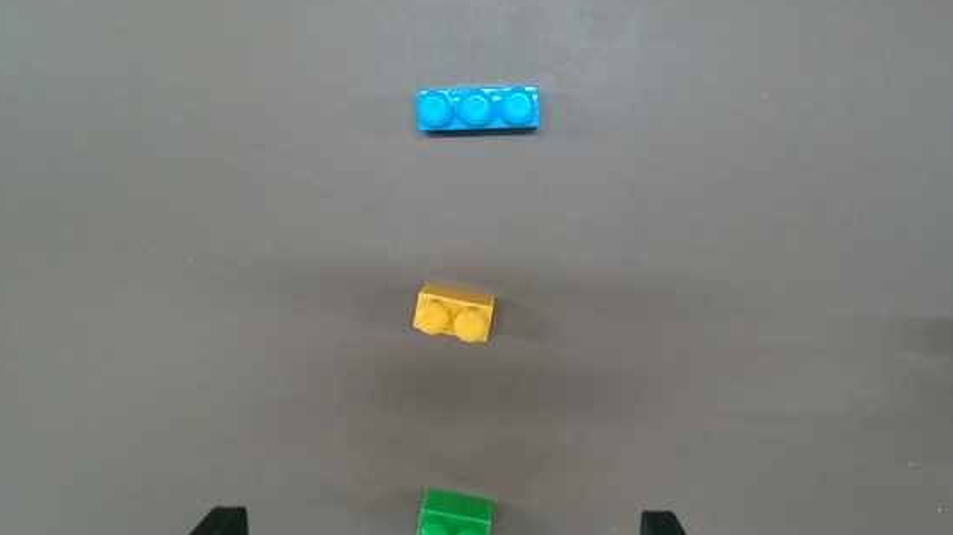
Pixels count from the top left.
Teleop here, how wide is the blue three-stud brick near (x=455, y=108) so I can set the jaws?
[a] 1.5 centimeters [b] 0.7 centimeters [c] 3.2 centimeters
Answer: [c]
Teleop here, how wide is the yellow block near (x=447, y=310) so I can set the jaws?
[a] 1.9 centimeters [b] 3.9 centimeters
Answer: [b]
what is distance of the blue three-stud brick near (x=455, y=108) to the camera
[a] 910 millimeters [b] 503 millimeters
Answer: [b]
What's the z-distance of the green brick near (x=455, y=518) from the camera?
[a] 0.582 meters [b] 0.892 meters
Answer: [a]
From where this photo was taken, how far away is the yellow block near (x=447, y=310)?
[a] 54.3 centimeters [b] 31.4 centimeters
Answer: [a]
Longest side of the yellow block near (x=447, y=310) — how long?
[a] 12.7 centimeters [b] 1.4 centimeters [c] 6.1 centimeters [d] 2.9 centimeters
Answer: [c]
